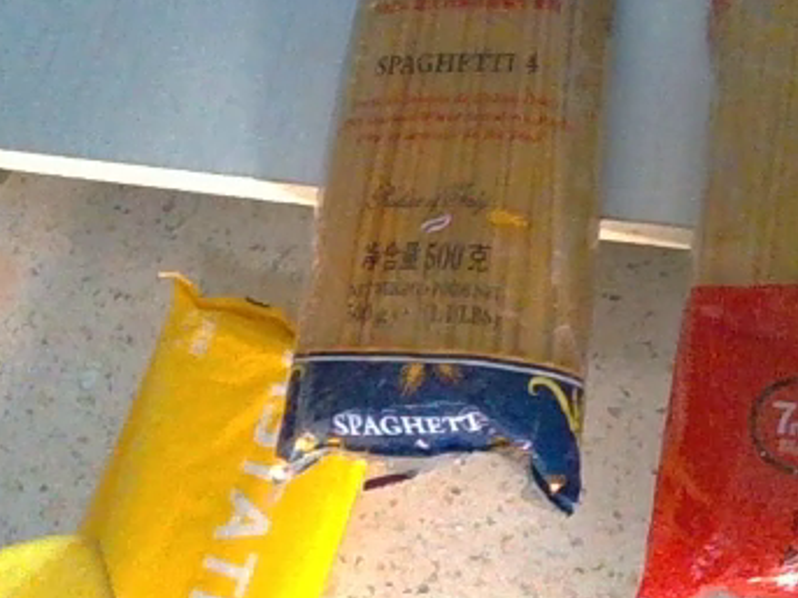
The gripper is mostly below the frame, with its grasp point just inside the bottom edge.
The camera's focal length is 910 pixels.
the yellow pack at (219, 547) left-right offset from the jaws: Left: 0.084 m.
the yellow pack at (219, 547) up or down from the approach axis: Down.
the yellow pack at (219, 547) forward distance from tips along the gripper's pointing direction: 0.137 m.
